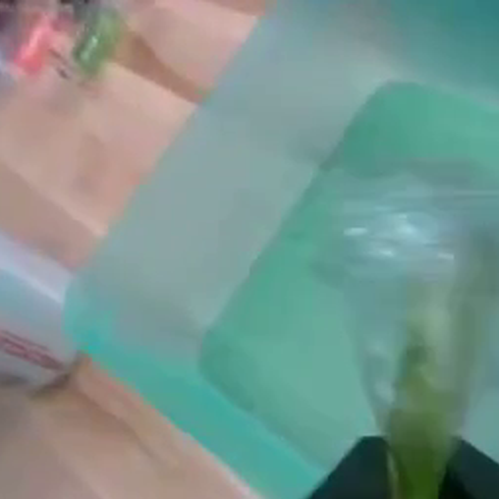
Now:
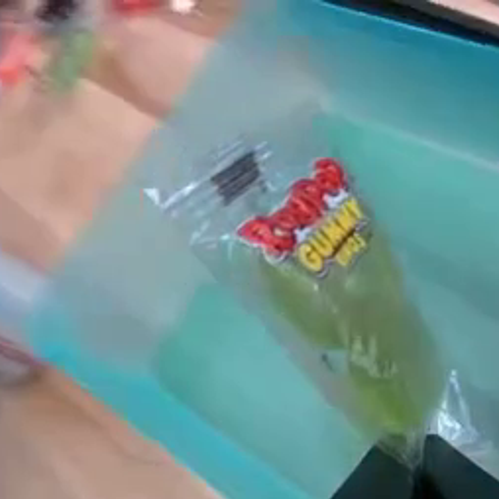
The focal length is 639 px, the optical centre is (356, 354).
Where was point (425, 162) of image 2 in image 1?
out of view
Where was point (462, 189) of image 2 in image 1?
out of view
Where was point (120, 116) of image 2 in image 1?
[153, 100]
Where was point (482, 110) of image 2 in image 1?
out of view
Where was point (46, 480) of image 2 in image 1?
[77, 498]
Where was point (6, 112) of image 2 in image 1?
[32, 101]
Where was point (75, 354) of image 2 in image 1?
[109, 358]
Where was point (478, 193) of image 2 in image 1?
out of view
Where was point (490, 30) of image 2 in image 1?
out of view
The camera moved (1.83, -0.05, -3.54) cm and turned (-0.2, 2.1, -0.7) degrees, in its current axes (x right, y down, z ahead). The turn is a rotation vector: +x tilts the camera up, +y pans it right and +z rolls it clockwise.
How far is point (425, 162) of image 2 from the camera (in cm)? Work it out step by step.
Same point in image 1: out of view, so can't triangulate
Estimated depth ≈ 29.9 cm
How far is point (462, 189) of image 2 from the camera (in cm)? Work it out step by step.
Same point in image 1: out of view, so can't triangulate
Estimated depth ≈ 28.7 cm
